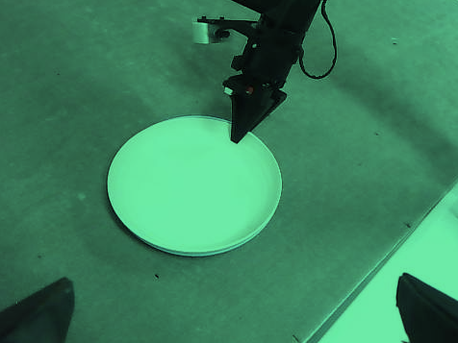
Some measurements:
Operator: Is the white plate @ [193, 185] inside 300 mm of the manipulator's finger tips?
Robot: no
